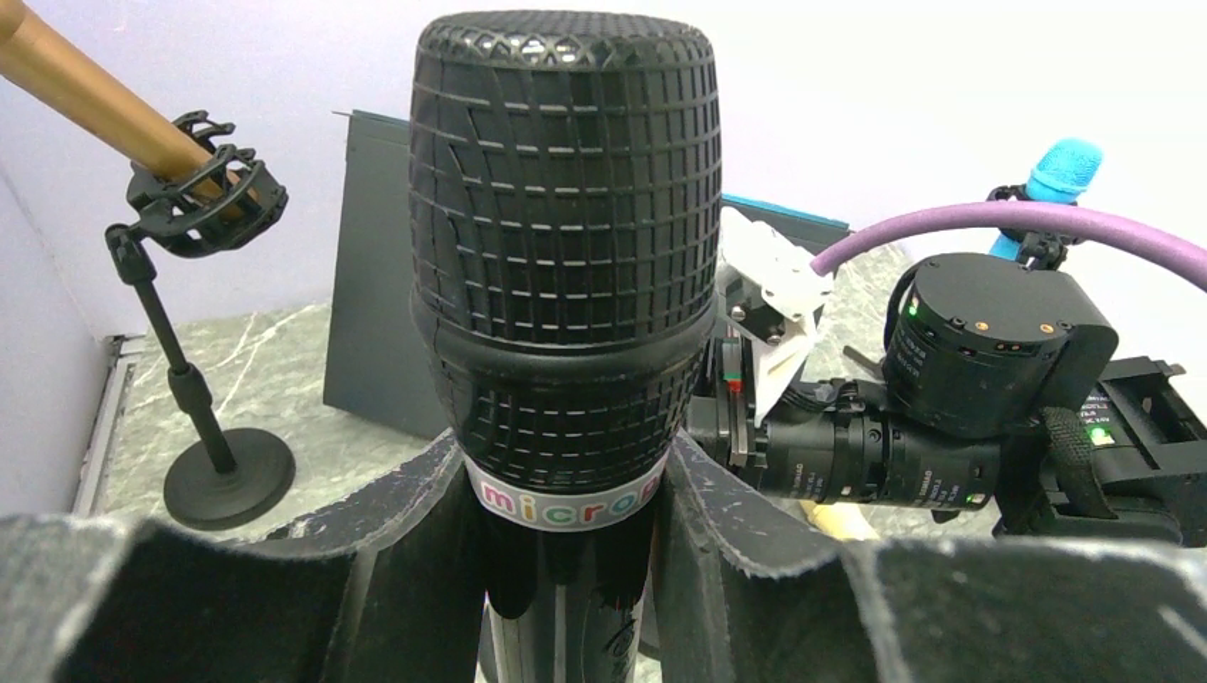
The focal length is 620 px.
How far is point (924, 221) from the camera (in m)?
0.213
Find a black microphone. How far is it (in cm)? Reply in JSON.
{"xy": [567, 121], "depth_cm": 6.5}
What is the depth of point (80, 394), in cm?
64.7
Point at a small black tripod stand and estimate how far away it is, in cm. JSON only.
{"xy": [228, 480], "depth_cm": 56.6}
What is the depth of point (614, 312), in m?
0.075
